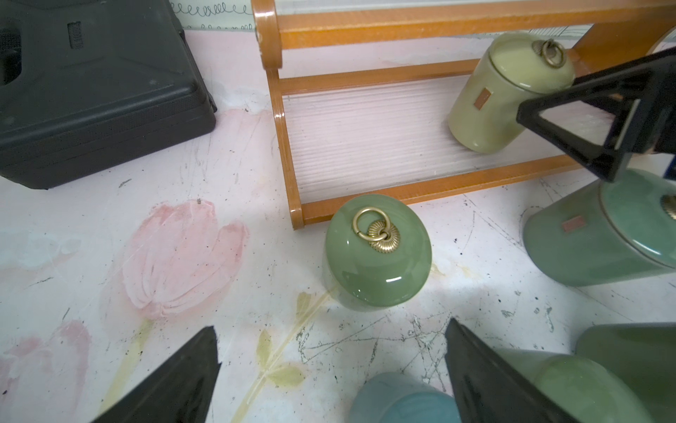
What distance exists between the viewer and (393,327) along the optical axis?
21.3 cm

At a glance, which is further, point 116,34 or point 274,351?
point 116,34

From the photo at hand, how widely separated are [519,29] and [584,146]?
0.299ft

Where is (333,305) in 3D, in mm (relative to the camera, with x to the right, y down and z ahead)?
(0, 85, 217)

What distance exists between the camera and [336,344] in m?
0.204

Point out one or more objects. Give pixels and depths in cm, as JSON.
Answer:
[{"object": "shelf", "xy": [421, 189], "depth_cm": 24.7}, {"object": "pale canister", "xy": [507, 98], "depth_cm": 22.1}]

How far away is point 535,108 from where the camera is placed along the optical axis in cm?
18.8

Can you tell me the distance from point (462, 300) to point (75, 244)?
1.214 ft

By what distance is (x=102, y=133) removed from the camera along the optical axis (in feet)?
0.727

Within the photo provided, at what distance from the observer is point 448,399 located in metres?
0.130

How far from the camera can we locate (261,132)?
0.957 feet

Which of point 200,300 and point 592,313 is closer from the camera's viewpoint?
point 200,300

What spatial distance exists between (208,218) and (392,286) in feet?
0.631

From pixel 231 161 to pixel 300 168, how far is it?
0.079 meters

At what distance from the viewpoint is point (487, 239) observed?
0.840 ft

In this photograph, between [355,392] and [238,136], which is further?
[238,136]

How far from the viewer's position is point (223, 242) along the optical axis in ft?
0.766

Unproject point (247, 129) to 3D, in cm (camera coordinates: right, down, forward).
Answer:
(-10.5, -8.8, 29.2)
